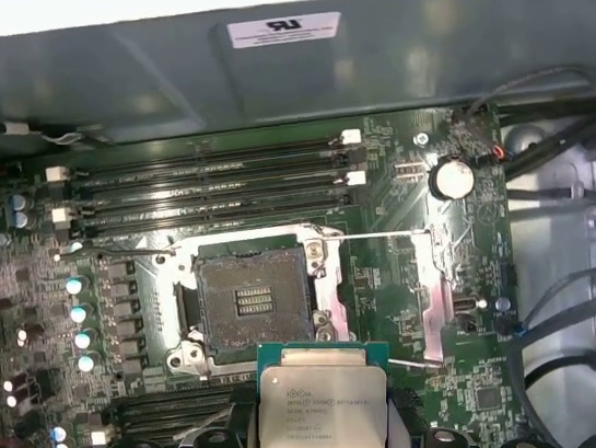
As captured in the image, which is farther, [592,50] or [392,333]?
[392,333]

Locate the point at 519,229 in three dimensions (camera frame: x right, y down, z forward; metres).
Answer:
(0.131, 0.003, 0.254)

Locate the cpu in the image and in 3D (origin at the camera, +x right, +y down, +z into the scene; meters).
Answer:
[324,416], at (0.009, 0.062, 0.138)

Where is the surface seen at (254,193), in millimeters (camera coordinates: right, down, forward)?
(-23, -16, 233)

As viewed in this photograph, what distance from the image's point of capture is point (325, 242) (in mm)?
231

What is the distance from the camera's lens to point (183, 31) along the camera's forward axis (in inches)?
4.58

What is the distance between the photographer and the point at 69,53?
4.87 inches

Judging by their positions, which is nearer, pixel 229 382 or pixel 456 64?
pixel 456 64

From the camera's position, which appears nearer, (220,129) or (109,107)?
(109,107)

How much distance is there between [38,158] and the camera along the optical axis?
231mm

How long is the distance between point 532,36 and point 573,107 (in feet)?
0.411

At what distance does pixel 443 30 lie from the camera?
138mm

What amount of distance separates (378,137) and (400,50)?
0.280 ft

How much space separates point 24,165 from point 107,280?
7.6 cm

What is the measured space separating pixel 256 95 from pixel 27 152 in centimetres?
13.4

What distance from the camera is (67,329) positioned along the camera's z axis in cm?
23.3

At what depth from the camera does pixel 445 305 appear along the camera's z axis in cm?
23.7

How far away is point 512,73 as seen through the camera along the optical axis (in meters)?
0.198
